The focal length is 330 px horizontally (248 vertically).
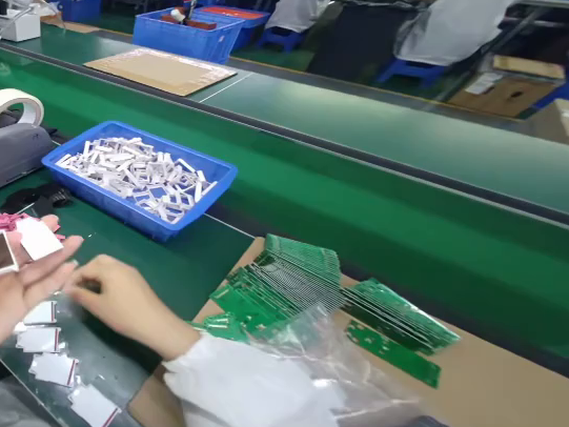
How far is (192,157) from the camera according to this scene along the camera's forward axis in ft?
1.78

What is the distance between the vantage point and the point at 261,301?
1.498ft

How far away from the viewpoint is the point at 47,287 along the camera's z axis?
20.5 cm

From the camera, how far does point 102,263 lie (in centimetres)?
34.1

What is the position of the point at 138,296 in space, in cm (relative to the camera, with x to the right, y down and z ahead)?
(-11.8, 10.7, 31.3)

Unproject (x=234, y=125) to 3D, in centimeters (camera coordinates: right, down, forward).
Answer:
(-7.6, -24.9, 77.1)

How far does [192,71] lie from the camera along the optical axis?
2.977ft

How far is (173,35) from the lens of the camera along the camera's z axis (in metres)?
1.76

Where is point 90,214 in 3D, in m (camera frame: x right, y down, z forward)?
(-0.251, 0.019, 0.451)

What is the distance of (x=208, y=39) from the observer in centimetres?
176.5

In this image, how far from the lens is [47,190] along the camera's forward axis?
0.43m

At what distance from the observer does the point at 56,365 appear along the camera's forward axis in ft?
1.03
